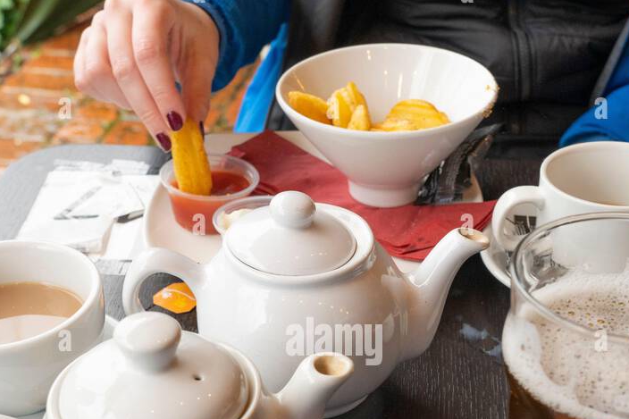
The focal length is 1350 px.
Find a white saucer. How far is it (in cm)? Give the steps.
Pixel: (210, 243)
Edge pixels: (147, 219), (474, 180)
Apparent size = √((474 - 147)² + (219 - 180)²) = 329 px
Actual size ≈ 19.0 cm
Depth = focal length · actual size / apparent size = 1350 · 19.0 / 329 = 78.0 cm
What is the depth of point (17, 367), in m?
0.59
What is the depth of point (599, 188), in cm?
72.2
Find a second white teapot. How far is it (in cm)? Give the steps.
Pixel: (314, 292)
Edge pixels: (129, 275), (443, 303)
Apparent size = √((443 - 129)² + (303 - 275)²) = 315 px
Actual size ≈ 14.2 cm
Depth = focal length · actual size / apparent size = 1350 · 14.2 / 315 = 60.9 cm
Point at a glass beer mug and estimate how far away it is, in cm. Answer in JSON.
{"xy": [614, 401], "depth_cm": 49.2}
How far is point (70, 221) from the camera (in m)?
0.79
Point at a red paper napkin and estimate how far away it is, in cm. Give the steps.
Pixel: (332, 190)
Edge pixels: (232, 148), (481, 227)
Apparent size = √((481 - 232)² + (227 - 148)²) = 261 px
Actual size ≈ 15.6 cm
Depth = focal length · actual size / apparent size = 1350 · 15.6 / 261 = 80.7 cm
